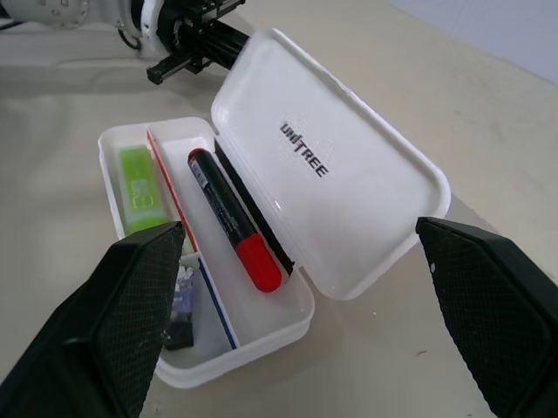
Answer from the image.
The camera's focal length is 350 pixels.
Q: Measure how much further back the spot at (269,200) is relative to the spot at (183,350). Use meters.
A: 0.061
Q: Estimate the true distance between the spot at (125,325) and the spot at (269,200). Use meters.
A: 0.172
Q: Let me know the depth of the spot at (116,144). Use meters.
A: 0.259
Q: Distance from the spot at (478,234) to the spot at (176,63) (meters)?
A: 0.278
